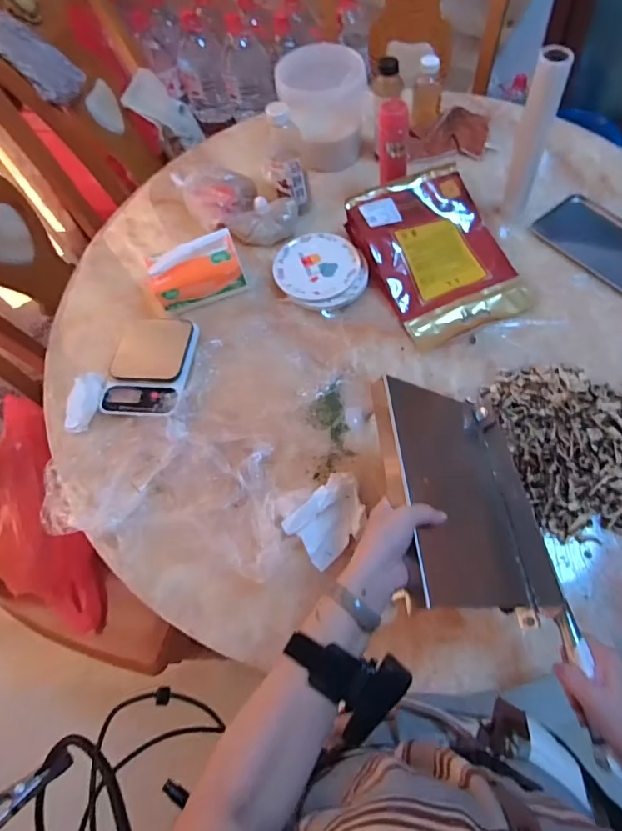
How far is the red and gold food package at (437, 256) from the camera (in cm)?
88.3
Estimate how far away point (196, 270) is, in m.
0.829
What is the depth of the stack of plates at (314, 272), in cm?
90.9
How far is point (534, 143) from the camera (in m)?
0.812
